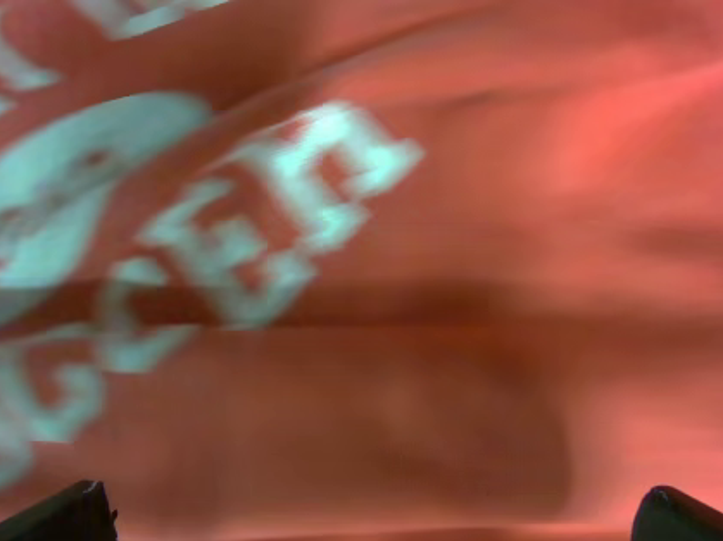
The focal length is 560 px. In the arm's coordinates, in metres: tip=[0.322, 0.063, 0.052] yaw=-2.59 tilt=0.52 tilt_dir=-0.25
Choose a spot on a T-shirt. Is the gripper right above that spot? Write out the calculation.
T-shirt: at (387, 274)
Spot straight below the gripper: (458, 422)
Gap right in the image ≈ -0.020 m
Gap up in the image ≈ 0.040 m
Image right, in the arm's axes = (cos(yaw), sin(yaw)) = (cos(-2.59), sin(-2.59)) = (-0.852, -0.524)
Image up, in the arm's axes = (-sin(yaw), cos(yaw)) = (0.524, -0.852)
Move = gap right · image right + gap up · image up = -0.020 · (-0.852, -0.524) + 0.040 · (0.524, -0.852) = (0.038, -0.024) m
New position = tip + move = (0.322, 0.063) + (0.038, -0.024) = (0.360, 0.039) m
Distance to move = √(0.038² + (-0.024)²) = 0.045 m
Lined up (within 0.02 m)? 0.045 ≥ 0.02, so no
